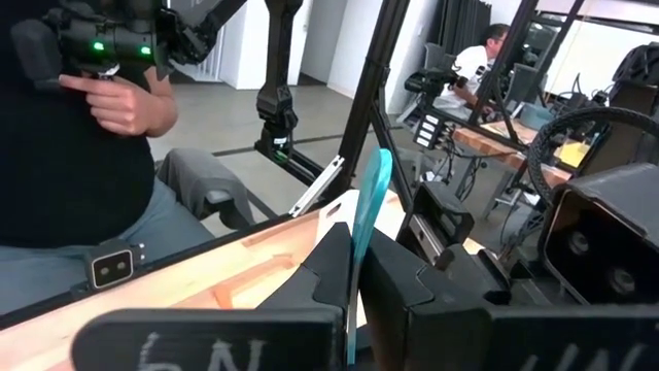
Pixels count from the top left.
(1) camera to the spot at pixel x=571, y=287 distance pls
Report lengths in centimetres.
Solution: 13.3
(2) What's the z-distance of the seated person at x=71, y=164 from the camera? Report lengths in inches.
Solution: 18.6
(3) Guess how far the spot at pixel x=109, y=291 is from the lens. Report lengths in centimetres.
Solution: 41.3
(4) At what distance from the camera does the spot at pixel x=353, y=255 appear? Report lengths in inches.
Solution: 3.4
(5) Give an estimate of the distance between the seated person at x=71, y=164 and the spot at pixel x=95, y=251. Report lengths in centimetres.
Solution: 16.2
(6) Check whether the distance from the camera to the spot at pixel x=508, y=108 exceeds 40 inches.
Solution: Yep.
